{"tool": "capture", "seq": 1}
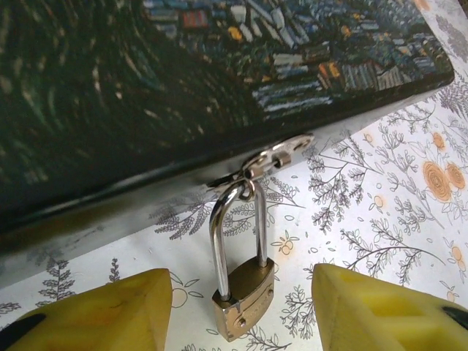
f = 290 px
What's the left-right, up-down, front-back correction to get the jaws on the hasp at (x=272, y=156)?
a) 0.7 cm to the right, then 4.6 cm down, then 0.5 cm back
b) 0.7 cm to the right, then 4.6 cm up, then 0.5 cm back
b
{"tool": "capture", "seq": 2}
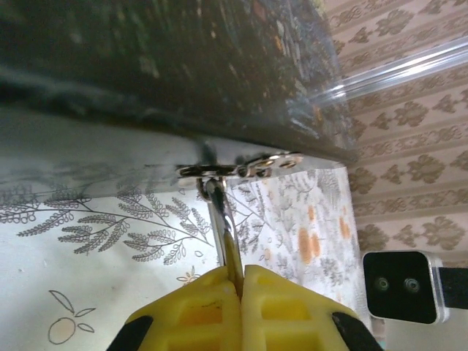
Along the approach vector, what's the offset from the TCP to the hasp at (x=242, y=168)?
0.5 cm
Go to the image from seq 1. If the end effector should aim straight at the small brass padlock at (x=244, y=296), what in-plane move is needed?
0.2 cm to the right, then 1.7 cm down
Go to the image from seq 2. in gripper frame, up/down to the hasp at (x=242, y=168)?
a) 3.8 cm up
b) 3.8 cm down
a
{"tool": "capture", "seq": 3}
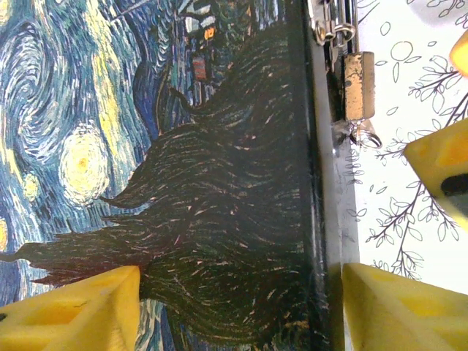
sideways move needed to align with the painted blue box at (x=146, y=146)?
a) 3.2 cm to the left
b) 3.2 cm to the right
a
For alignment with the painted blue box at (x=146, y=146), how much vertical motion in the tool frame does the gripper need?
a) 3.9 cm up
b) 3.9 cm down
a
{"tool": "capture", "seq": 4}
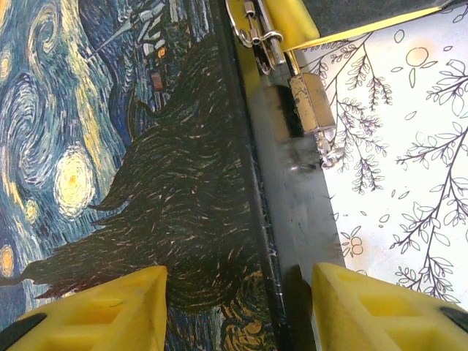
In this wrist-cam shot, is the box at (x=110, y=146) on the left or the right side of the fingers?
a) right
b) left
b
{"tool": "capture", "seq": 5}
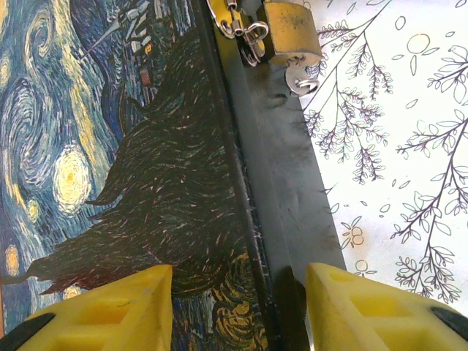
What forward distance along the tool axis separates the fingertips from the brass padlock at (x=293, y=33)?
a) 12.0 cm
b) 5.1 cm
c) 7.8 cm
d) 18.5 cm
b
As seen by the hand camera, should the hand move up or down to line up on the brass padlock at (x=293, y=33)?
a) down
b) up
b
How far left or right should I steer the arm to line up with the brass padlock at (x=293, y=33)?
1.9 cm to the right
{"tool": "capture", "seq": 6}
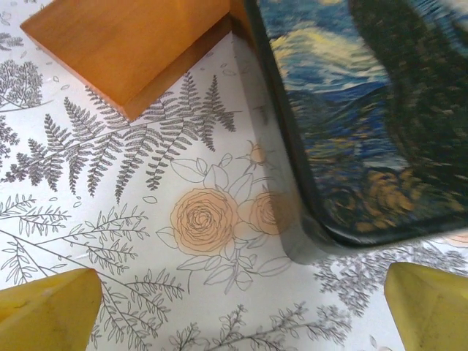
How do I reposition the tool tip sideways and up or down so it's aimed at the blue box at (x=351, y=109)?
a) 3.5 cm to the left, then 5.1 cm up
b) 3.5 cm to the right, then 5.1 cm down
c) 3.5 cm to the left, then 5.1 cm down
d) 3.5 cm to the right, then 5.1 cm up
d
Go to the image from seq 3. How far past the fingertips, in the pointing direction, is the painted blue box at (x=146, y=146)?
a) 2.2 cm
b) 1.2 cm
a
